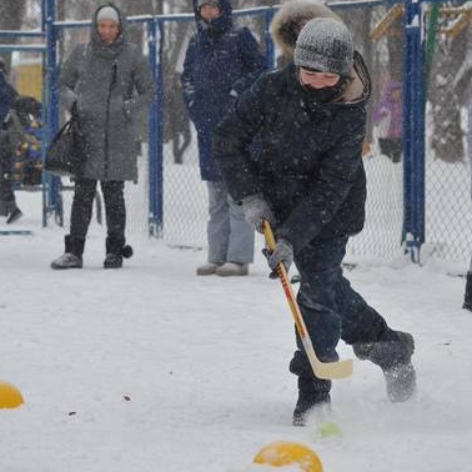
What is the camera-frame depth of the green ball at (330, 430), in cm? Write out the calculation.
Edge pixels: (317, 430), (340, 430)
Real size parallel to the image plane ≈ 7.9 cm
Size in pixels = 340 - 317 = 23 px
Focal length ≈ 2170 px
Distance from the camera = focal length * real size / size in pixels = 2170 * 7.9 / 23 = 745.3 cm
